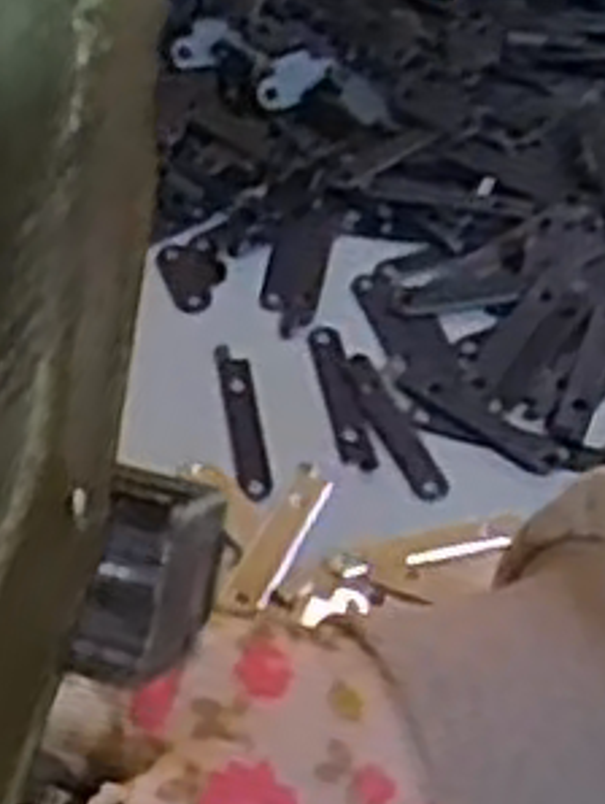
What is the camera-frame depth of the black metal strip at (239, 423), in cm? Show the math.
Opposite edges: (229, 348), (256, 501)
Physical size across the line of sight ≈ 4.2 cm
Size in the image = √((256 - 229)² + (501 - 348)²) = 155 px
Focal length ≈ 1670 px
Depth = focal length × physical size / size in the image = 1670 × 4.2 / 155 = 45.3 cm
